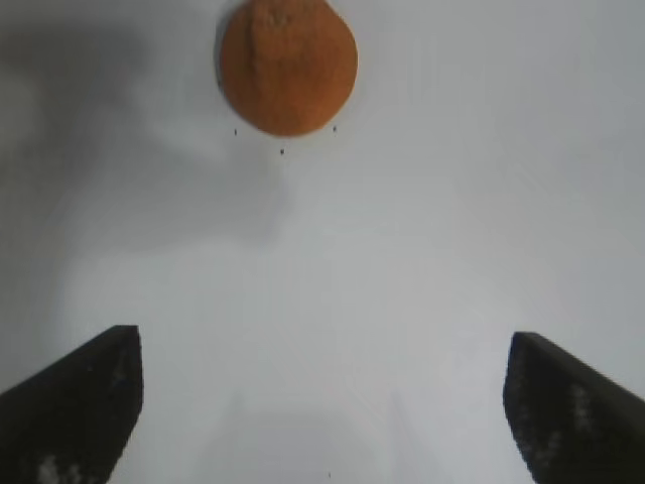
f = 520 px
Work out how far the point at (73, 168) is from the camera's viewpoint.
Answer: Roughly 316 mm from the viewpoint.
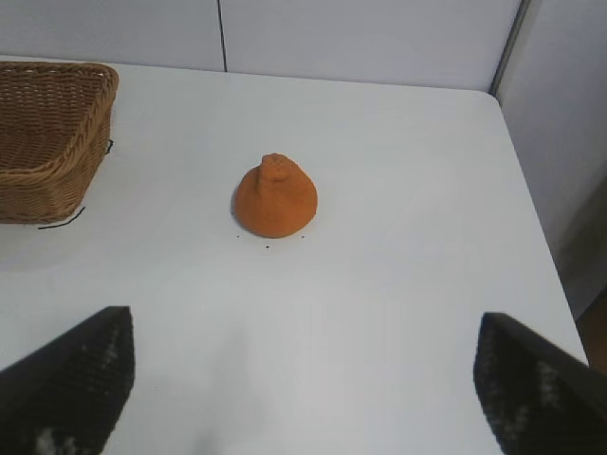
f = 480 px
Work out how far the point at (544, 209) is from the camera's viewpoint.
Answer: Roughly 779 mm from the viewpoint.
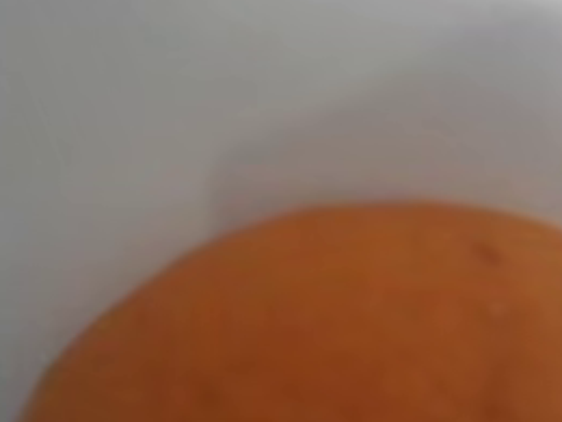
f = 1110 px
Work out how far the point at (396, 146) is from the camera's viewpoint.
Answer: Roughly 144 mm from the viewpoint.
